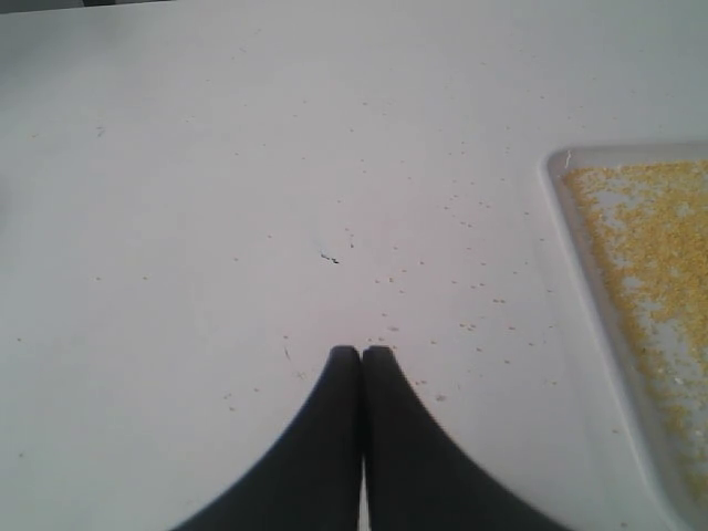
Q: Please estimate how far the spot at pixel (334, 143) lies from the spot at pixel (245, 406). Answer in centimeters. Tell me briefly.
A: Going straight from the spot at pixel (334, 143) to the spot at pixel (245, 406) covers 22.4 centimeters.
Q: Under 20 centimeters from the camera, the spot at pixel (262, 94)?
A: No
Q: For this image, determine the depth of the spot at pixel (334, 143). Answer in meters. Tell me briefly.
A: Seen from the camera, the spot at pixel (334, 143) lies at a depth of 0.418 meters.
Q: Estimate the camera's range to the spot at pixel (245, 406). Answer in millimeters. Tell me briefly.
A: From where the picture was taken, the spot at pixel (245, 406) is about 260 millimeters away.
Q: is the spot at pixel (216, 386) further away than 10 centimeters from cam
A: Yes
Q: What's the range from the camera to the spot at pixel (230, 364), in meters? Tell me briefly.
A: Measured from the camera, the spot at pixel (230, 364) is 0.277 meters away.
